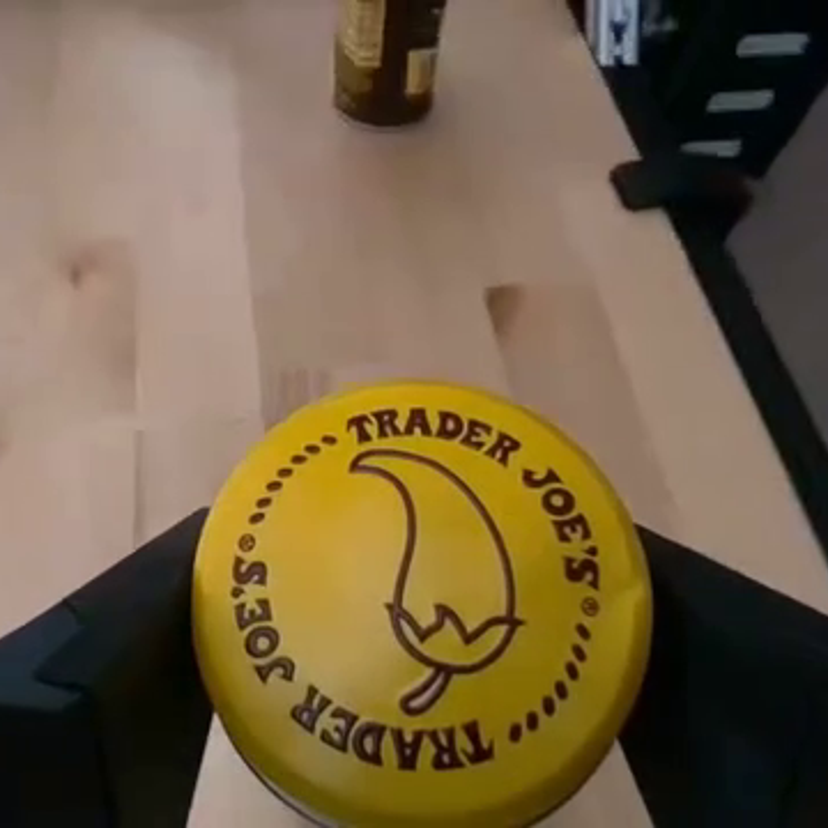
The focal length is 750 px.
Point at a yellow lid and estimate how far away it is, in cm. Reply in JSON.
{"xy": [424, 594], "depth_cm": 7.6}
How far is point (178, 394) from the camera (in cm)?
28.1
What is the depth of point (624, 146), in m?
0.351
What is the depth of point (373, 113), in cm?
35.0
